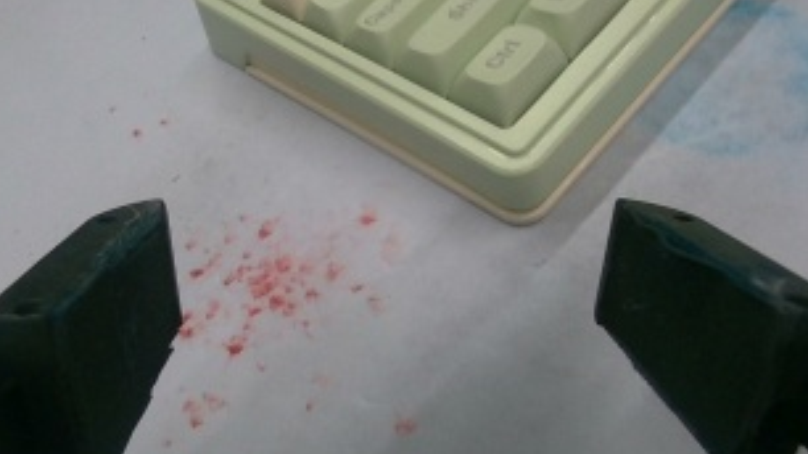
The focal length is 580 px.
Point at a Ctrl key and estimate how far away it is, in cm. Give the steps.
Pixel: (521, 62)
Endpoints: (481, 50), (534, 98)
Size in pixels = sqrt((534 - 481)^2 + (98 - 50)^2) = 72 px
Physical size: about 1.7 cm
Distance from the camera = focal length * physical size / size in pixels = 580 * 1.7 / 72 = 13.7 cm
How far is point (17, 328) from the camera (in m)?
0.067
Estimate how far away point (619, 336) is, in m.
0.097
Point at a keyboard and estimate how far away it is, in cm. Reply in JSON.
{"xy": [484, 62], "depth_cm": 13.1}
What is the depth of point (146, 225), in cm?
9.4
